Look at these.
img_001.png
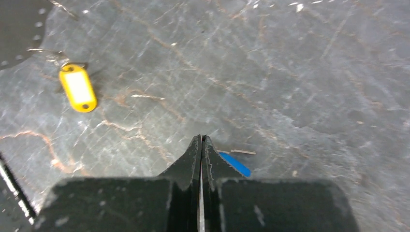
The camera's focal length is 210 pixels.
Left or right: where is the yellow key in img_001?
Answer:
Left.
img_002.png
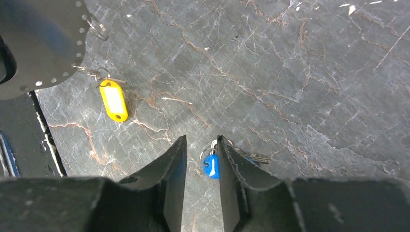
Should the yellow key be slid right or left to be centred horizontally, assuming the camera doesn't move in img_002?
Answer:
Right.
